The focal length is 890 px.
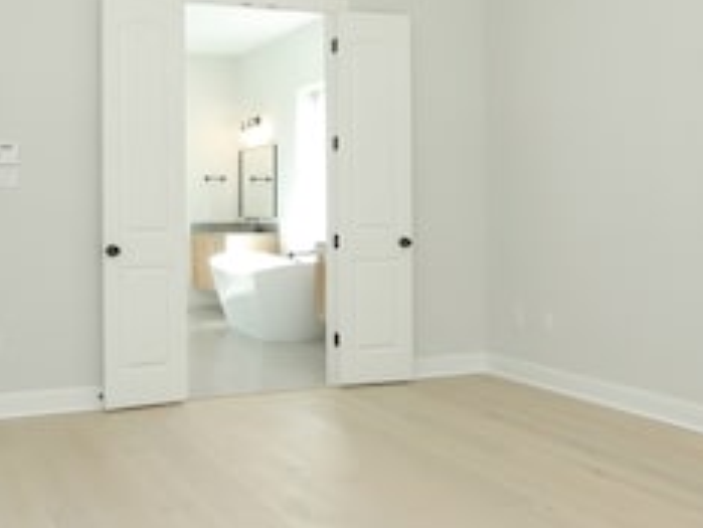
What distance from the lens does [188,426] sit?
4460 millimetres

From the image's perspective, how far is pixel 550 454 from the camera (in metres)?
4.02

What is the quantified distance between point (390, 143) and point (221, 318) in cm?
382

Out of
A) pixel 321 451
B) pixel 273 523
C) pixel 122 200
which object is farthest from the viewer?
pixel 122 200

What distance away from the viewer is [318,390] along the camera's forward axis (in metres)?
5.32

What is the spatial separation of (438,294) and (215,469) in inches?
94.1

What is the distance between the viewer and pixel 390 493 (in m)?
3.47

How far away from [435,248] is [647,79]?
171 cm

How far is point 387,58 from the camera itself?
5450 mm

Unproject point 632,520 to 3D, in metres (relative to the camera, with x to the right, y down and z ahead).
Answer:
(0.96, 0.87, 3.20)

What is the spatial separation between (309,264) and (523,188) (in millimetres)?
2153

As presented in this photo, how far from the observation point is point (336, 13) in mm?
5325

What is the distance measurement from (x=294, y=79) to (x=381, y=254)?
12.6 feet

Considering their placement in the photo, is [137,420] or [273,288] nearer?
[137,420]

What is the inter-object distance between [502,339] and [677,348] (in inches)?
55.4

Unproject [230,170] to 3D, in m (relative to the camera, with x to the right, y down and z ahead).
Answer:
(-1.40, -1.09, 10.13)

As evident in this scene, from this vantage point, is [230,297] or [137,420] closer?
[137,420]

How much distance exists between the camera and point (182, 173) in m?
4.98

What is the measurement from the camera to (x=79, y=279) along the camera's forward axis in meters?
4.75

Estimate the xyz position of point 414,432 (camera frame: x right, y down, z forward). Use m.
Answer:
(0.29, 0.79, 4.38)

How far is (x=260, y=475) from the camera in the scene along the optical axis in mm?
3670

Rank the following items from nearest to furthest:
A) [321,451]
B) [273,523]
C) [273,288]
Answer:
[273,523] → [321,451] → [273,288]

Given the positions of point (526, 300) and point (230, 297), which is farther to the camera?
point (230, 297)
